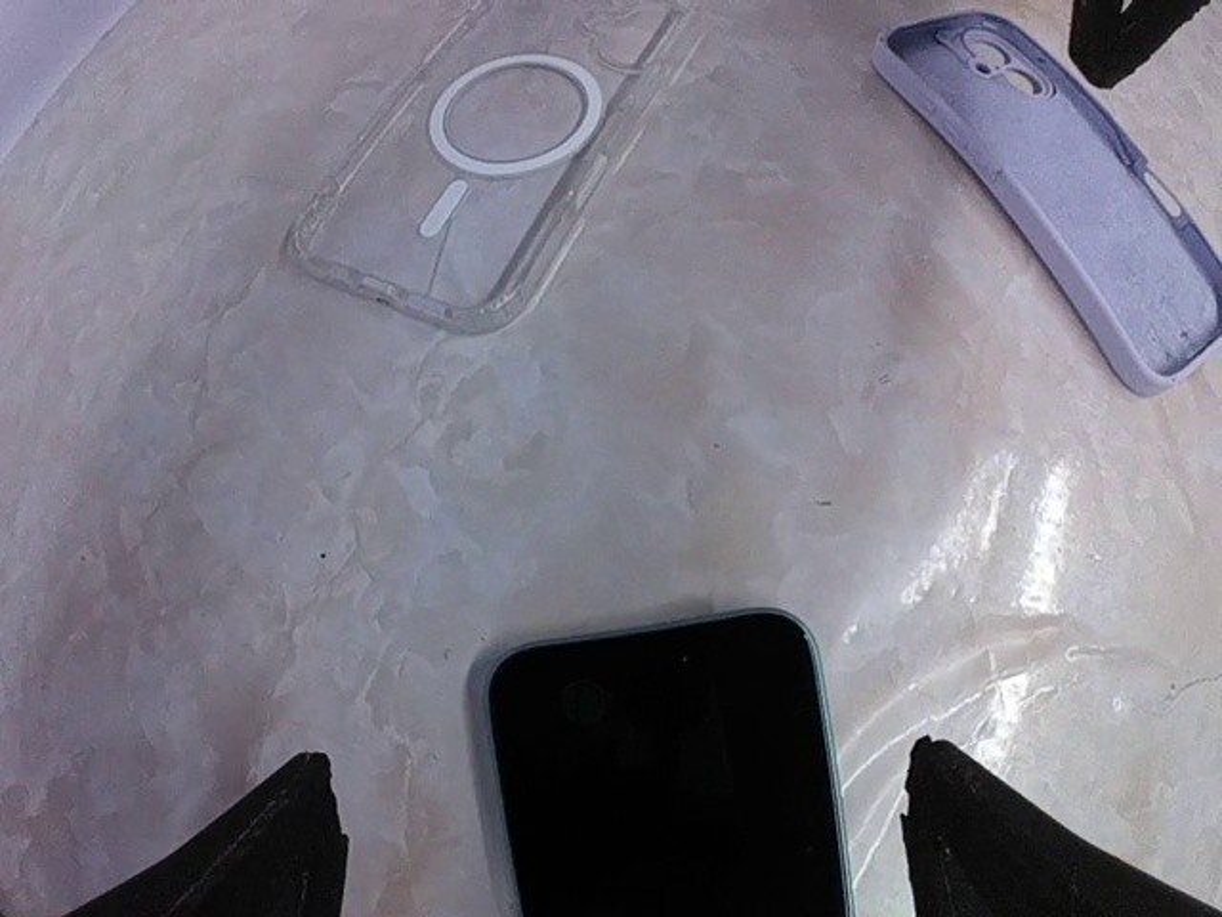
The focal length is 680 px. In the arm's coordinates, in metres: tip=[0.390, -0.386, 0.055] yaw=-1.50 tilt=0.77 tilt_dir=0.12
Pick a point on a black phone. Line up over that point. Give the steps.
Black phone: at (663, 753)
Going straight down, the gripper lands at: (630, 758)
Offset right in the image ~ 0.007 m
Offset up in the image ~ 0.001 m
Image right, in the arm's axes = (cos(yaw), sin(yaw)) = (cos(-1.50), sin(-1.50)) = (0.071, -0.997)
Image up, in the arm's axes = (-sin(yaw), cos(yaw)) = (0.997, 0.071)
Move = offset right * image right + offset up * image up = 0.007 * (0.071, -0.997) + 0.001 * (0.997, 0.071) = (0.001, -0.007) m
Goal = tip + move = (0.390, -0.386) + (0.001, -0.007) = (0.391, -0.393) m
Length of the move = sqrt(0.001**2 + (-0.007)**2) = 0.007 m
Lined up to begin with (within 0.02 m)? 0.007 < 0.02, so yes
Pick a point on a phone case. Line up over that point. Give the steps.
Phone case: at (447, 218)
Going straight down, the gripper lands at: (630, 758)
Offset right in the image ~ -0.047 m
Offset up in the image ~ 0.140 m
Image right, in the arm's axes = (cos(yaw), sin(yaw)) = (cos(-1.50), sin(-1.50)) = (0.071, -0.997)
Image up, in the arm's axes = (-sin(yaw), cos(yaw)) = (0.997, 0.071)
Move = offset right * image right + offset up * image up = -0.047 * (0.071, -0.997) + 0.140 * (0.997, 0.071) = (0.136, 0.057) m
Goal = tip + move = (0.390, -0.386) + (0.136, 0.057) = (0.526, -0.329) m
Length of the move = sqrt(0.136**2 + 0.057**2) = 0.147 m
Lined up to begin with (within 0.02 m)? 0.147 >= 0.02, so no
